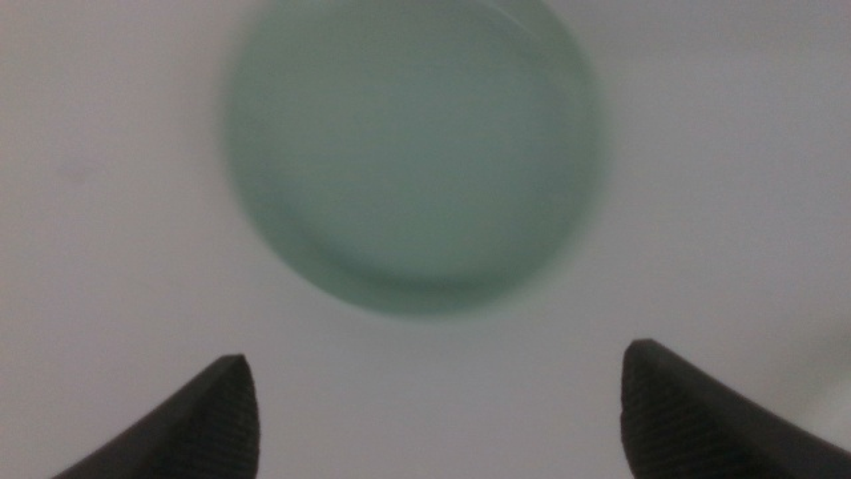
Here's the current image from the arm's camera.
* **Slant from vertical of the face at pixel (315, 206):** 89 deg
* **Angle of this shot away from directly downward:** 14 deg
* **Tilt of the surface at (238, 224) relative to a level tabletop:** 0 deg
